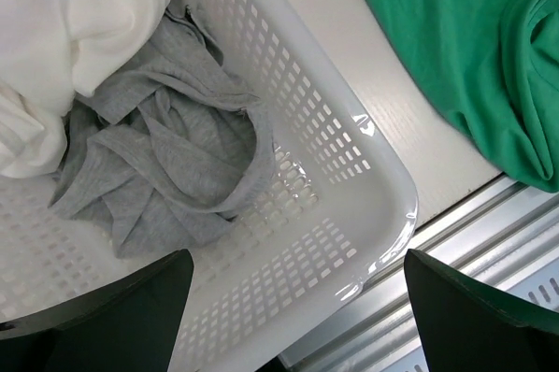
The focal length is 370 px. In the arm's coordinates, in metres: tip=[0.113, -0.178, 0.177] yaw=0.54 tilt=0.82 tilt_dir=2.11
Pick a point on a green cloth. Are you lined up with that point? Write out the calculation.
Green cloth: at (501, 56)
Going straight down, the gripper lands at: (299, 221)
Error right in the image: about 0.164 m
Error up in the image: about 0.134 m
Image right, in the arm's axes = (cos(yaw), sin(yaw)) = (cos(0.54), sin(0.54)) = (0.858, 0.514)
Image up, in the arm's axes = (-sin(yaw), cos(yaw)) = (-0.514, 0.858)
Move = error right * image right + error up * image up = 0.164 * (0.858, 0.514) + 0.134 * (-0.514, 0.858) = (0.072, 0.199) m
Goal = tip + move = (0.113, -0.178) + (0.072, 0.199) = (0.185, 0.021) m
Distance to move = sqrt(0.072^2 + 0.199^2) = 0.212 m
Lined up (within 0.02 m)? 0.212 >= 0.02, so no
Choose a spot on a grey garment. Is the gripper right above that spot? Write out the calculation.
Grey garment: at (171, 152)
Going straight down, the gripper lands at: (299, 221)
Error right in the image: about -0.085 m
Error up in the image: about 0.052 m
Image right, in the arm's axes = (cos(yaw), sin(yaw)) = (cos(0.54), sin(0.54)) = (0.858, 0.514)
Image up, in the arm's axes = (-sin(yaw), cos(yaw)) = (-0.514, 0.858)
Move = error right * image right + error up * image up = -0.085 * (0.858, 0.514) + 0.052 * (-0.514, 0.858) = (-0.100, 0.001) m
Goal = tip + move = (0.113, -0.178) + (-0.100, 0.001) = (0.013, -0.177) m
Distance to move = sqrt((-0.100)^2 + 0.001^2) = 0.100 m
Lined up (within 0.02 m)? 0.100 >= 0.02, so no
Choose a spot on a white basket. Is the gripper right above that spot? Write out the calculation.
White basket: at (335, 218)
Going straight down, the gripper lands at: (299, 221)
Error right in the image: about 0.028 m
Error up in the image: about 0.004 m
Image right, in the arm's axes = (cos(yaw), sin(yaw)) = (cos(0.54), sin(0.54)) = (0.858, 0.514)
Image up, in the arm's axes = (-sin(yaw), cos(yaw)) = (-0.514, 0.858)
Move = error right * image right + error up * image up = 0.028 * (0.858, 0.514) + 0.004 * (-0.514, 0.858) = (0.022, 0.018) m
Goal = tip + move = (0.113, -0.178) + (0.022, 0.018) = (0.135, -0.160) m
Distance to move = sqrt(0.022^2 + 0.018^2) = 0.028 m
Lined up (within 0.02 m)? 0.028 >= 0.02, so no
